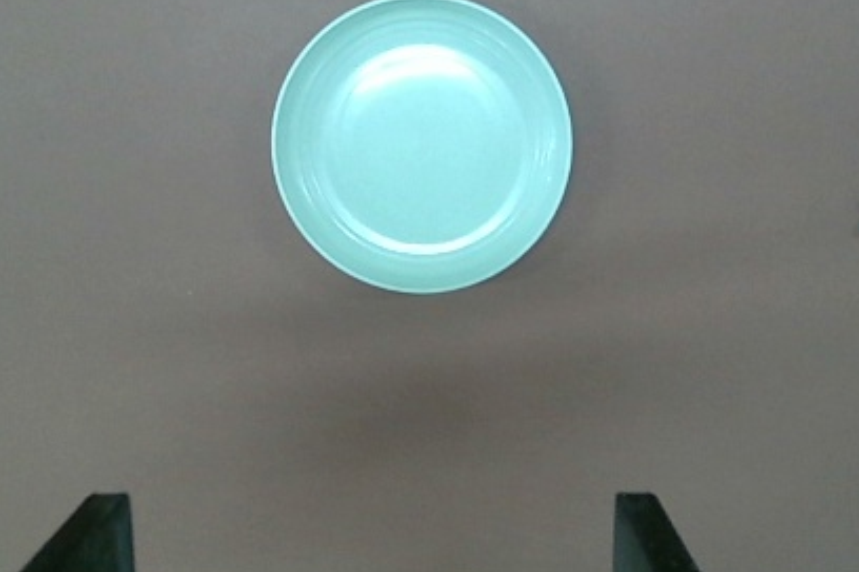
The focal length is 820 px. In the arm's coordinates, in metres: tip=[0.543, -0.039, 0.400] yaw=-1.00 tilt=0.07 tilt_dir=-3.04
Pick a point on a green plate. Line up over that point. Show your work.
Green plate: pixel (422, 144)
Spot straight below the gripper: (432, 203)
Offset right in the image ≈ -0.006 m
Offset up in the image ≈ 0.041 m
Image right, in the arm's axes = (cos(yaw), sin(yaw)) = (cos(-1.00), sin(-1.00)) = (0.540, -0.841)
Image up, in the arm's axes = (-sin(yaw), cos(yaw)) = (0.841, 0.540)
Move = offset right · image right + offset up · image up = -0.006 · (0.540, -0.841) + 0.041 · (0.841, 0.540) = (0.031, 0.027) m
New position = tip + move = (0.543, -0.039) + (0.031, 0.027) = (0.574, -0.012) m
Length of the move = √(0.031² + 0.027²) = 0.041 m
Lined up before the move (within 0.02 m)? 0.041 ≥ 0.02, so no
